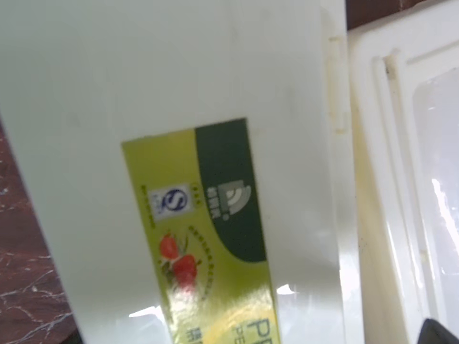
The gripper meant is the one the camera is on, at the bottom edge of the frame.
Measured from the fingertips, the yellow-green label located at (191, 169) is 5.4 centimetres away.
